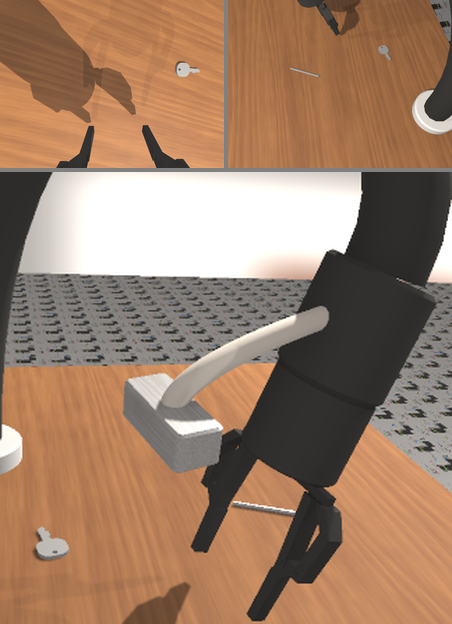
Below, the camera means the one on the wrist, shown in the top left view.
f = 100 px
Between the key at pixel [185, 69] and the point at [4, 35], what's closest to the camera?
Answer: The point at [4, 35].
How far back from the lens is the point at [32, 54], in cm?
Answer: 13.0 centimetres.
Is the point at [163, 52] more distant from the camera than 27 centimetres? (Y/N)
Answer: N.
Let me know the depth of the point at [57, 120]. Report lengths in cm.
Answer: 13.8 centimetres.
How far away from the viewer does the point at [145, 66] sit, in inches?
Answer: 6.0 inches.
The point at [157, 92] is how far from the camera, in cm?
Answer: 15.7 centimetres.
